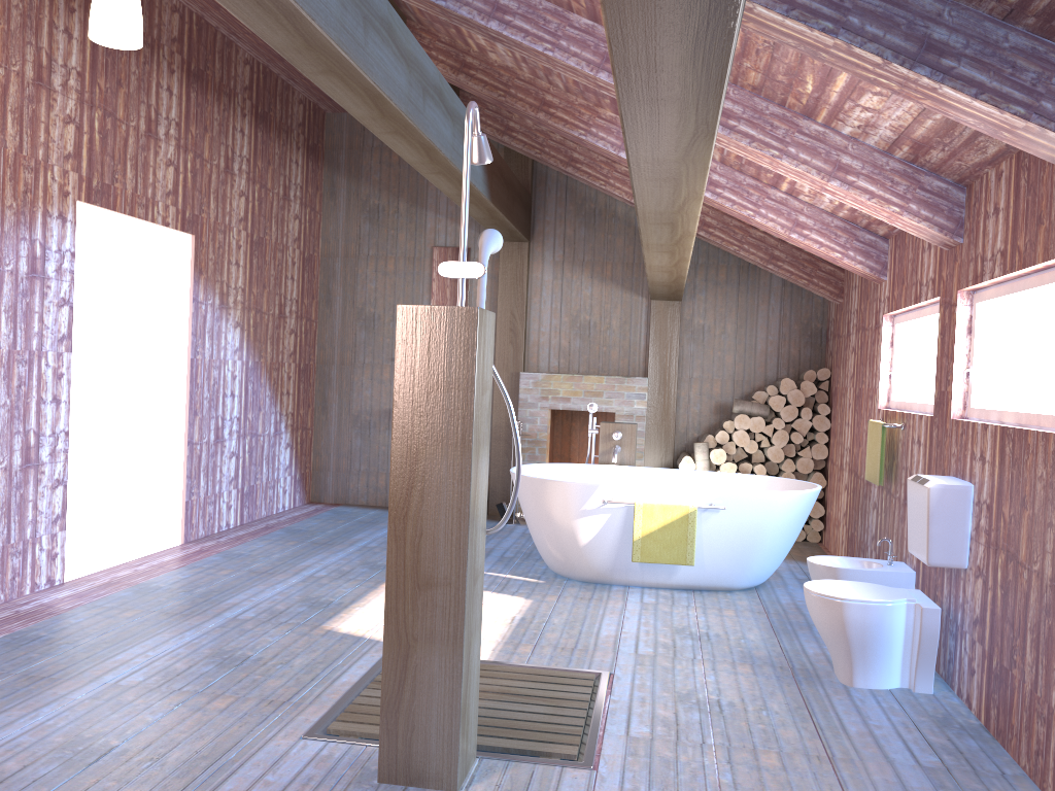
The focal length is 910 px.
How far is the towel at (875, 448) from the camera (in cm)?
530.5
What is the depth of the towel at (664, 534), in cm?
537.8
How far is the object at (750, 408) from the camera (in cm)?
759.7
